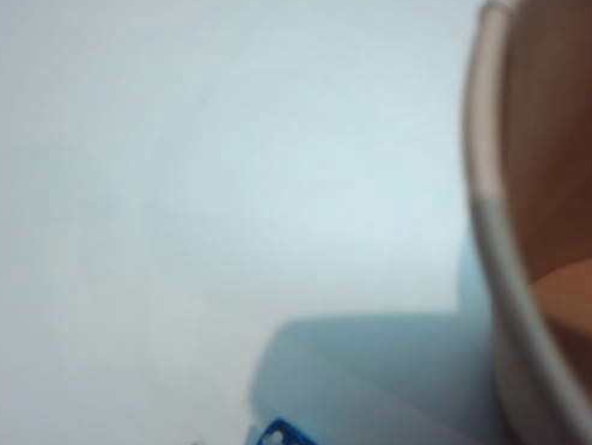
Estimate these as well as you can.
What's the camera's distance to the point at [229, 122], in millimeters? Maybe 168 millimeters.
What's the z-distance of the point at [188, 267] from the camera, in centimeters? It's roughly 15.1 centimeters from the lens.
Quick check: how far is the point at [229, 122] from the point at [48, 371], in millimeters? Straight line: 88 millimeters.
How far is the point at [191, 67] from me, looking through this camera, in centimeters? Maybe 18.0 centimeters.
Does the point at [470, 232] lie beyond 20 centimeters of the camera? no
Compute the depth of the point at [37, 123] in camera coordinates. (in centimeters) The depth is 18.7 centimeters.
